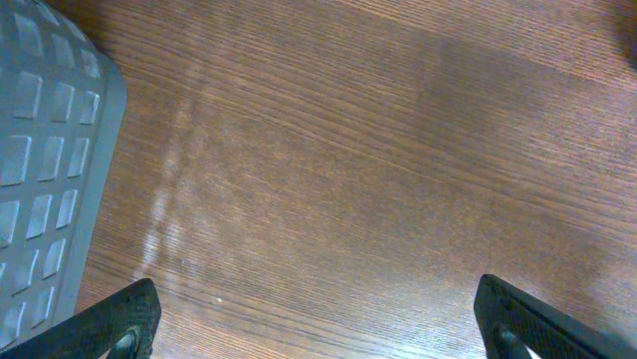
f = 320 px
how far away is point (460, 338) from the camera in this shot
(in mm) From where the picture was taken, point (460, 338) is about 256 mm away.
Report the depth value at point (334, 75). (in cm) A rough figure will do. Point (334, 75) has a depth from the camera of 25 cm.
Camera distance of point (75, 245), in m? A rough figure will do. Relative to the camera, point (75, 245) sits at a depth of 0.25 m.
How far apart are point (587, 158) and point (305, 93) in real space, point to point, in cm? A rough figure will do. distance from point (587, 158) to point (305, 93) is roughly 22 cm
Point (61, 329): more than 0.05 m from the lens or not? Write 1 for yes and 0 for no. 1
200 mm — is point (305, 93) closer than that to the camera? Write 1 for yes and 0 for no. 0
